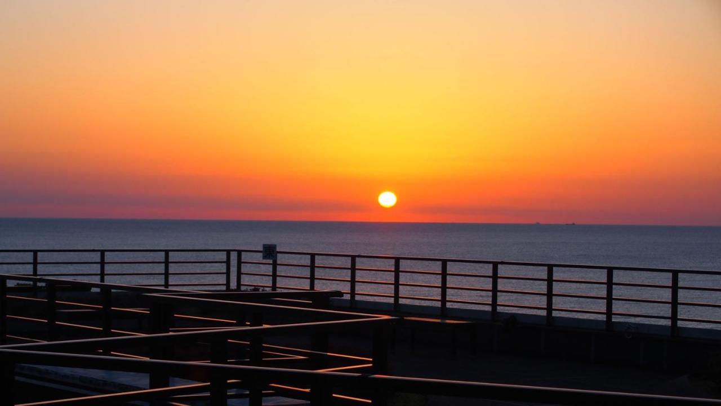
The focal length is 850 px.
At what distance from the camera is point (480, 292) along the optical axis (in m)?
72.4

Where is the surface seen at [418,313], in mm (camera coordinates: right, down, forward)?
(1043, 1981, 15297)

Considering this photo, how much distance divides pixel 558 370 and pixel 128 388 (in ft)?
22.2

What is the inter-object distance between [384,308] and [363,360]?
9.52m

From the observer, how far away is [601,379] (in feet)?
37.0

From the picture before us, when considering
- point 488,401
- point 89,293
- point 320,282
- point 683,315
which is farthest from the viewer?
point 320,282

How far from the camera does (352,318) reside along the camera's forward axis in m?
5.92

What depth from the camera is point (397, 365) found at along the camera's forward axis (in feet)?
39.8

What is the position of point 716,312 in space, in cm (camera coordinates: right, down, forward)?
(2557, 782, 6134)

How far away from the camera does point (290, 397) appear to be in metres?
5.37

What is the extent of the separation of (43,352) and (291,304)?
5230 mm

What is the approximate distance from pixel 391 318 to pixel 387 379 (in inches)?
103

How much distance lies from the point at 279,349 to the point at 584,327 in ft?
22.6

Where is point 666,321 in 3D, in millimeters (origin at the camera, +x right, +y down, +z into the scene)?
(20244, 7855, 56625)

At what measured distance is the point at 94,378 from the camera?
764 centimetres

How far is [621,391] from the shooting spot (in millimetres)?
9969

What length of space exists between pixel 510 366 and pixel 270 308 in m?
7.46

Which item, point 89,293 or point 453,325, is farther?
point 89,293

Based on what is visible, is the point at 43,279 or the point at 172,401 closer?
the point at 172,401

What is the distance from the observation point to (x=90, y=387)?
24.9 ft

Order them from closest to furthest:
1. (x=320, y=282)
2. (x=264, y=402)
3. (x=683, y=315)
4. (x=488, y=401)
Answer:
(x=264, y=402) → (x=488, y=401) → (x=683, y=315) → (x=320, y=282)

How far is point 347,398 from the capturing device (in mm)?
4969

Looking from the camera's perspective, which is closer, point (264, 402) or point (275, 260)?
point (264, 402)
